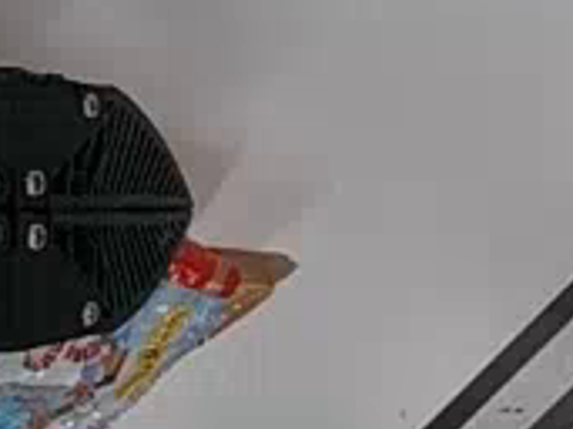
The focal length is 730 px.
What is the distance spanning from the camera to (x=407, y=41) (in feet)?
0.892

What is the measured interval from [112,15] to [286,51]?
5.9cm

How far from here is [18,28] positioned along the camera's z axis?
0.705 feet

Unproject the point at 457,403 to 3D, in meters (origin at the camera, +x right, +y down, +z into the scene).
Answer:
(0.517, 0.572, 2.148)

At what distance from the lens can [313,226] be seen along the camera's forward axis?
31.1 cm

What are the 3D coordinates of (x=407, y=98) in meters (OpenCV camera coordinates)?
(0.049, -0.047, 0.289)

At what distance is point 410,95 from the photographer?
0.946 ft

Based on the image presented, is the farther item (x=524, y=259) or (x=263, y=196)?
(x=524, y=259)

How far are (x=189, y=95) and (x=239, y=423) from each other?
194 millimetres

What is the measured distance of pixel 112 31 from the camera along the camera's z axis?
225 millimetres

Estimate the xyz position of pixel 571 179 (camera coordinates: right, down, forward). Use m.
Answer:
(0.152, -0.019, 0.370)

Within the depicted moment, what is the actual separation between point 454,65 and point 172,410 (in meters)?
0.200

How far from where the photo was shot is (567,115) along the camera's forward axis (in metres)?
0.337

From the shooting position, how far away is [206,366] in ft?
1.105

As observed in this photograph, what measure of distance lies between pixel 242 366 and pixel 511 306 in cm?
17.2

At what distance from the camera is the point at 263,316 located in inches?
13.10

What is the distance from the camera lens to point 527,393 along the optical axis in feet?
7.637

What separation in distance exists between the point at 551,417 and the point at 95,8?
265.5 centimetres

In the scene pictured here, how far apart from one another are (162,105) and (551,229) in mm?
240
